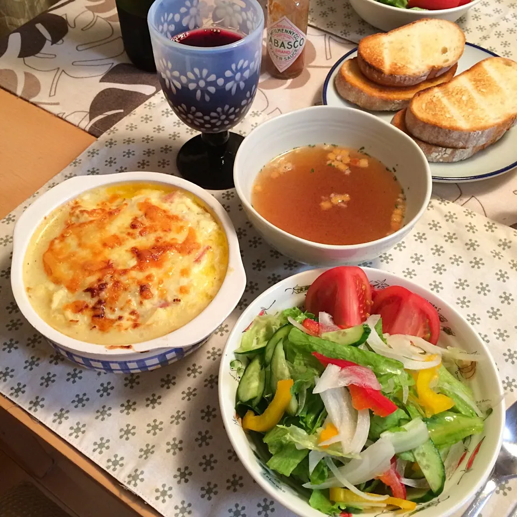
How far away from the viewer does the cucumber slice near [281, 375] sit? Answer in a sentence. I'd say 44.1 centimeters.
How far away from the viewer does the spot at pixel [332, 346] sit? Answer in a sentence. I'd say 43.9 centimeters.
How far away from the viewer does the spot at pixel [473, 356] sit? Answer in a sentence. I'd say 45.9 centimeters.
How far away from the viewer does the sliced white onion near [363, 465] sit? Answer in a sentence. I'd say 41.6 centimeters.
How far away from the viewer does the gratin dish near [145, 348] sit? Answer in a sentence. I'd say 44.7 centimeters.
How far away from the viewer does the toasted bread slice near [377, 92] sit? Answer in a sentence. I'd say 66.5 centimeters.
